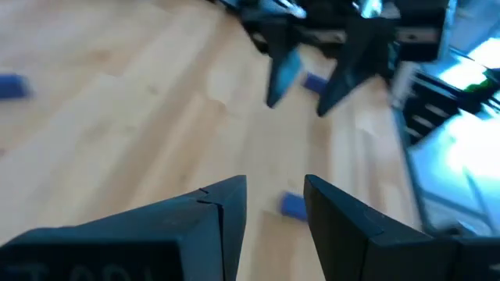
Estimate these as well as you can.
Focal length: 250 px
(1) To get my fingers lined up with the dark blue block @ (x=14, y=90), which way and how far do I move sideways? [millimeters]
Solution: Left by 271mm
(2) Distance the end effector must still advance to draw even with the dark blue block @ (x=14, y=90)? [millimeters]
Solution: Roughly 180mm
